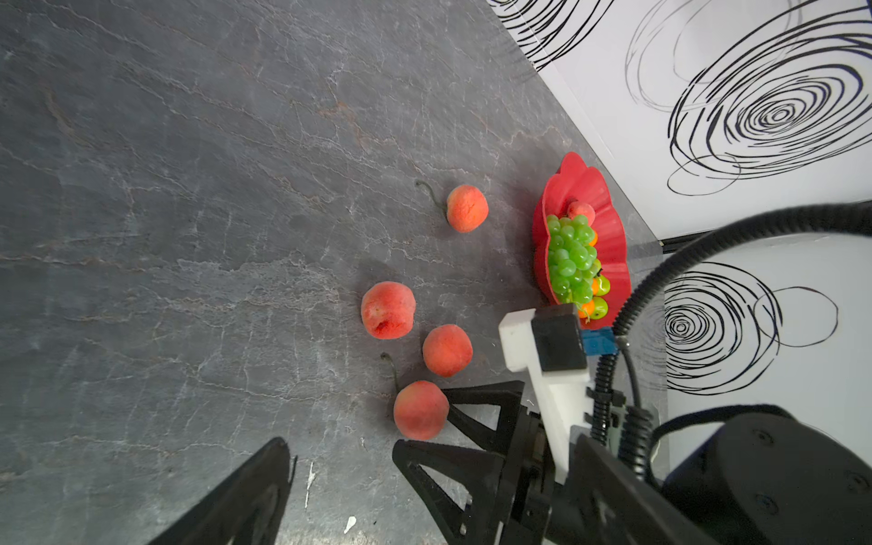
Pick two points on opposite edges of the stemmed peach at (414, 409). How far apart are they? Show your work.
True size ≈ 4.1 cm
Edges: (394, 404), (446, 417)
Apparent size = √((446 − 394)² + (417 − 404)²) = 54 px
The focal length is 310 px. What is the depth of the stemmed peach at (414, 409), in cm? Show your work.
Depth = focal length × true size ÷ apparent size = 310 × 4.1 ÷ 54 = 23.5 cm
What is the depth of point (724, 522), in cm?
11.8
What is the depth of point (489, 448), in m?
0.260
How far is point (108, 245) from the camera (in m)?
0.159
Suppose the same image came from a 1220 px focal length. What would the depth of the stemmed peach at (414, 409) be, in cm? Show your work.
Depth = focal length × true size ÷ apparent size = 1220 × 4.1 ÷ 54 = 92.6 cm
